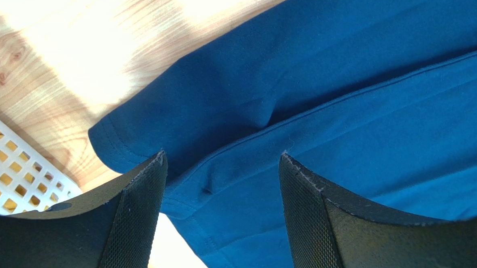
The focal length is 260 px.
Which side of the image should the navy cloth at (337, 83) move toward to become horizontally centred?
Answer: left
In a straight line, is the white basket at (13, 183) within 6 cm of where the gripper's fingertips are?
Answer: no
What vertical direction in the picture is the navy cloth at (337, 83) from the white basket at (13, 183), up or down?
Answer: up
